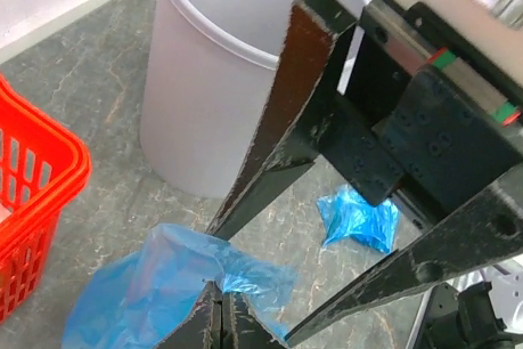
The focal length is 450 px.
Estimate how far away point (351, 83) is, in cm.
18.0
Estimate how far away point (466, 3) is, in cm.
12.4
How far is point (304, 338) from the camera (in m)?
0.198
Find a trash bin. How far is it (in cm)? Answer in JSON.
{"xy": [222, 13], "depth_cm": 58.3}
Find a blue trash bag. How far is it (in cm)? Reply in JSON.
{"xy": [349, 216], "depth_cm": 68.4}
